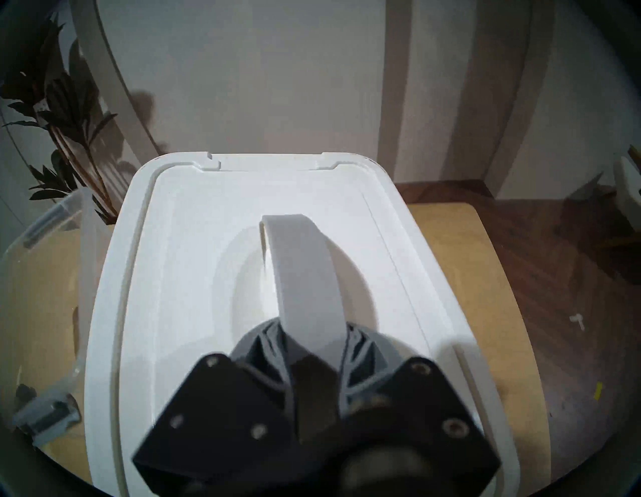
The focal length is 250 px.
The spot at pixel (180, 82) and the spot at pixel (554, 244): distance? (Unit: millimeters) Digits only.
2224
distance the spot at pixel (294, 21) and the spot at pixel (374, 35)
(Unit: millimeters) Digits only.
311
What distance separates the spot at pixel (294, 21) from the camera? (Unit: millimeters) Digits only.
785
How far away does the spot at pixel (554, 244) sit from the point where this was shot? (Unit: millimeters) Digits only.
1193
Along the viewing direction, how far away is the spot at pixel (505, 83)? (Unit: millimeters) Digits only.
1053
